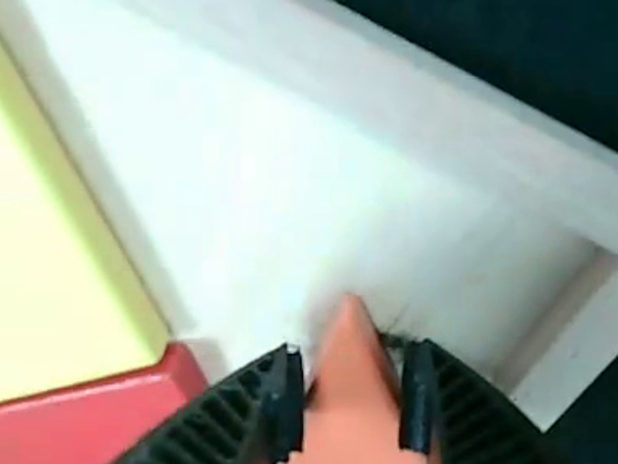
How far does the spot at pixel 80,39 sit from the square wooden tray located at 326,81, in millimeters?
33 millimeters

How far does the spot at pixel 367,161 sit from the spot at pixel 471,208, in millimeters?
17 millimeters

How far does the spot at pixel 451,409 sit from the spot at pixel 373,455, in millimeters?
27 millimeters

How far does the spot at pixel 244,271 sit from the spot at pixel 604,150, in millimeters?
57 millimeters

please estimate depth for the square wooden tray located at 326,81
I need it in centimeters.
10.1 centimeters

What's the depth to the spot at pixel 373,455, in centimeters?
12.7 centimeters

